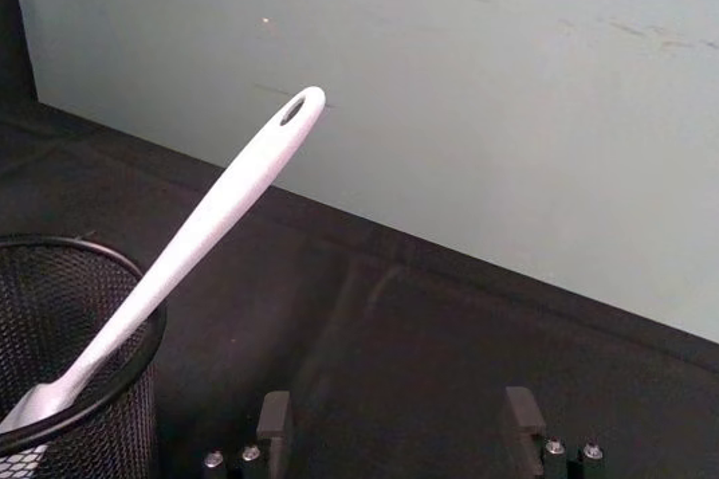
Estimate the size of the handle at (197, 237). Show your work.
Actual size ≈ 12.7 cm
Edge pixels: (73, 386), (320, 90)
Size in the image = √((320 - 73)² + (386 - 90)²) = 386 px
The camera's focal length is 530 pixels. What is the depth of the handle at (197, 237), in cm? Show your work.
Distance from the camera = focal length × actual size / size in the image = 530 × 12.7 / 386 = 17.4 cm
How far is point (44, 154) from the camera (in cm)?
41.0
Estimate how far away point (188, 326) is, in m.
0.304
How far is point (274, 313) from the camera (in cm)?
32.1
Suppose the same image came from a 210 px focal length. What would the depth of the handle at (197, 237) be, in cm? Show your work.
Distance from the camera = focal length × actual size / size in the image = 210 × 12.7 / 386 = 6.9 cm
